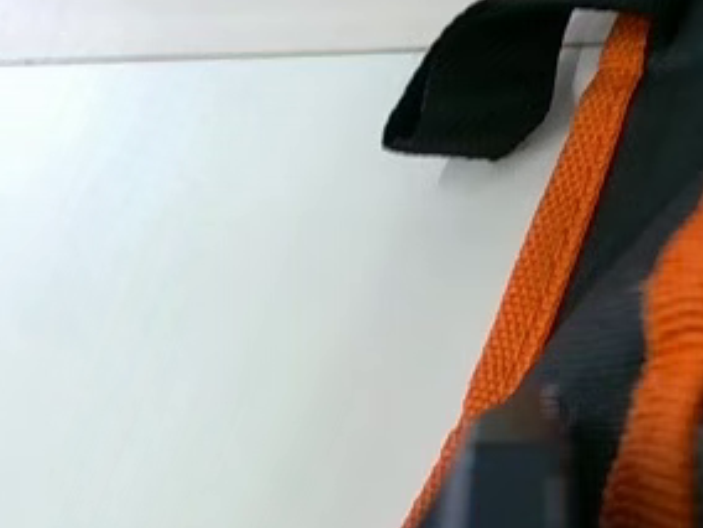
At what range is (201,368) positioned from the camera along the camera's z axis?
0.197 m

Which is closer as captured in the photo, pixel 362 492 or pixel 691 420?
pixel 691 420

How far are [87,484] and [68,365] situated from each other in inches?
1.39

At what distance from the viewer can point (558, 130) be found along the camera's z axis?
0.585 feet

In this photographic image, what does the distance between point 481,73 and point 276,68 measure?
8.3 centimetres

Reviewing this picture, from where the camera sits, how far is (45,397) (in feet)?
0.726

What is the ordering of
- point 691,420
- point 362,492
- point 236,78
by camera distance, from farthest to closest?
point 236,78, point 362,492, point 691,420

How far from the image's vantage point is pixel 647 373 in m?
0.094

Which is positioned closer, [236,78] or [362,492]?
[362,492]

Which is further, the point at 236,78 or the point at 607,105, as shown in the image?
the point at 236,78

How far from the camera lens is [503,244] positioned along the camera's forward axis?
17.2 centimetres

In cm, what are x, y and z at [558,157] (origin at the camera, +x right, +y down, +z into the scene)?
(3.8, -1.9, 17.6)

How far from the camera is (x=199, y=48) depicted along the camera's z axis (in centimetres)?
26.6

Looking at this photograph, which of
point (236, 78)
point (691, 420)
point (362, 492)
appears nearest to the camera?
point (691, 420)

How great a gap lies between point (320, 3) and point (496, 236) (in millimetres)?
98

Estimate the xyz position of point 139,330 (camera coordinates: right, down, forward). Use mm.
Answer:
(-44, 14, 215)

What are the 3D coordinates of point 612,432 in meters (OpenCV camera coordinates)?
(0.025, 0.016, 0.091)

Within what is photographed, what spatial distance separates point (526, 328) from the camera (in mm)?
149

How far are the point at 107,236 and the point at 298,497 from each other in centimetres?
10.3

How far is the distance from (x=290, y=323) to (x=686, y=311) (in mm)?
103

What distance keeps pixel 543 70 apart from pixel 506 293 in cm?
4.4

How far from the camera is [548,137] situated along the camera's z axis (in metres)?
0.179

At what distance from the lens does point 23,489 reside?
20.8 cm
